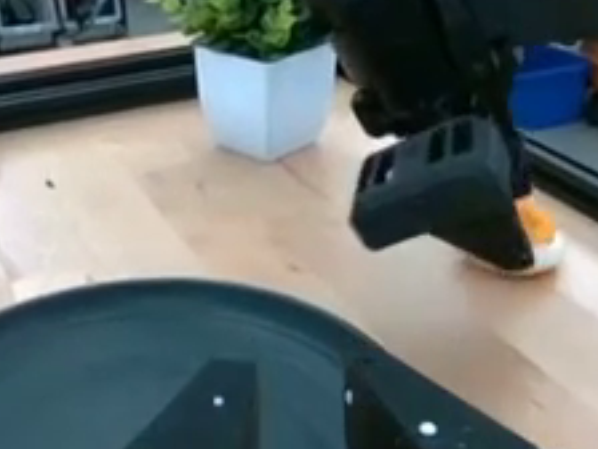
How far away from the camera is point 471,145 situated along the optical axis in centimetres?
31.9

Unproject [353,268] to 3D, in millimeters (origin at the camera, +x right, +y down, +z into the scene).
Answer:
(26, 22, 431)

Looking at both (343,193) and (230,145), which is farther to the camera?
(230,145)

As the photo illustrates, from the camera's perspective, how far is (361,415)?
0.095 metres

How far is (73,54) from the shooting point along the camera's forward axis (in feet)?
2.252

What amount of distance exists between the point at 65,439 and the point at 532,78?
97.67 inches

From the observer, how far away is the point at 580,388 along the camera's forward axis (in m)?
0.349

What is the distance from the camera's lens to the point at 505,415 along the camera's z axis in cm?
33.5

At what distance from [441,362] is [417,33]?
0.133 meters

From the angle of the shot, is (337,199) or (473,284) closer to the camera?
(473,284)

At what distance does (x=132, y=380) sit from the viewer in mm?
330

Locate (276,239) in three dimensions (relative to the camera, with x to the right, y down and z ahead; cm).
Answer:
(-1.3, 0.8, 45.5)

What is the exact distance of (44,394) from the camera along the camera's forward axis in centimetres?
32.0

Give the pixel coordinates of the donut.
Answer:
(532, 241)

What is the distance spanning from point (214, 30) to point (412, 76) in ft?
0.616

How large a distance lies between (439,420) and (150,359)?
26.7 centimetres

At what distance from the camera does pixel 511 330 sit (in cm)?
38.6
